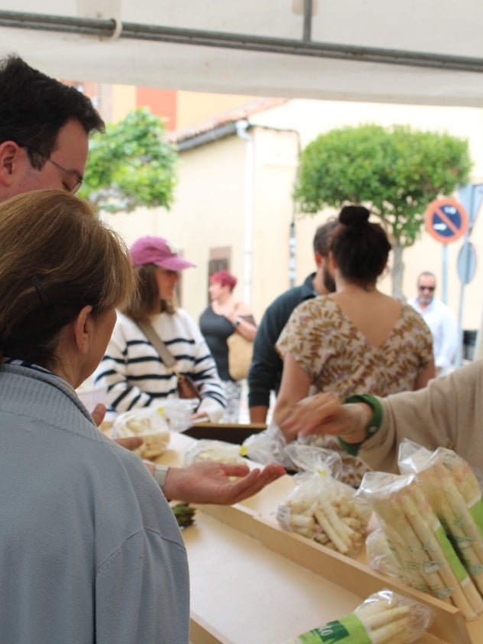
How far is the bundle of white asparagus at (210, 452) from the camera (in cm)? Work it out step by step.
Endpoints: (183, 460), (244, 459)
Actual size ≈ 22.8 cm
Size in pixels = √((244 − 183)² + (460 − 459)²) = 61 px
Focal length ≈ 780 px
Distance = focal length × actual size / size in pixels = 780 × 22.8 / 61 = 291.5 cm
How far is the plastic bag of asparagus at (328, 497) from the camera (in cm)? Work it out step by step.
Endpoints: (323, 448), (324, 545)
Actual size ≈ 25.4 cm
Size in pixels = √((324 − 323)² + (545 − 448)²) = 97 px
Distance = focal length × actual size / size in pixels = 780 × 25.4 / 97 = 204.2 cm
